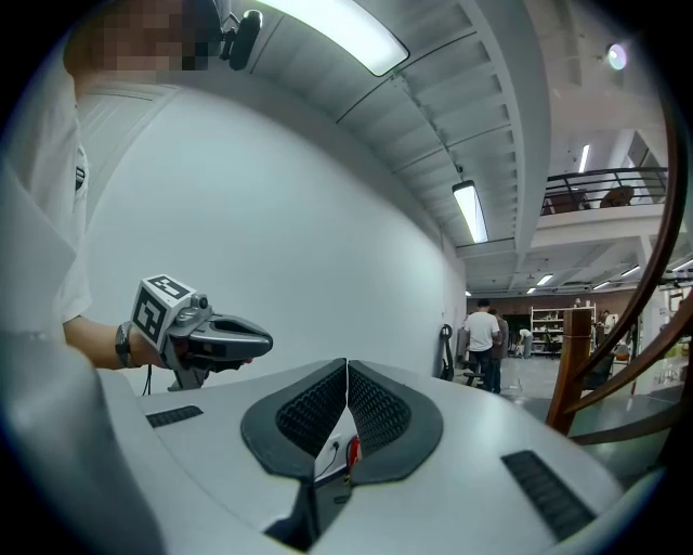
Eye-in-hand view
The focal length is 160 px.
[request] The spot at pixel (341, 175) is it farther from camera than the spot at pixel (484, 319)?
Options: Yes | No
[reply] No
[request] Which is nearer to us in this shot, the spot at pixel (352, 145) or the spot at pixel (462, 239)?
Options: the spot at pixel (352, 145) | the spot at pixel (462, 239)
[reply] the spot at pixel (352, 145)
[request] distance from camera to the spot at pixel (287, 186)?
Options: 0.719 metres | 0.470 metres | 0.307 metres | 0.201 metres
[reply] 0.719 metres
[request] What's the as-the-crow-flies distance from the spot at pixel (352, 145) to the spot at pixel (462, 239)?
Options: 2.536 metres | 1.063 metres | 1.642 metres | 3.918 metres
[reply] 2.536 metres
